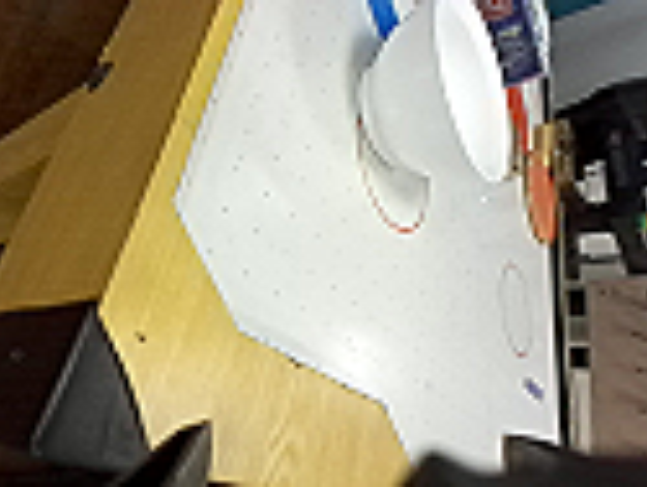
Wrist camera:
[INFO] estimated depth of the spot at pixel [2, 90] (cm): 84.3
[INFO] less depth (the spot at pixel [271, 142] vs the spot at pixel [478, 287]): spot at pixel [271, 142]
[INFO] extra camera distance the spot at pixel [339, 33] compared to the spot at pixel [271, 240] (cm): 9.2
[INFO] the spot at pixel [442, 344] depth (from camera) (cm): 46.2
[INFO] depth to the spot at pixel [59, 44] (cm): 94.7
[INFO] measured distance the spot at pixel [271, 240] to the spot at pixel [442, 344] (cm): 25.1
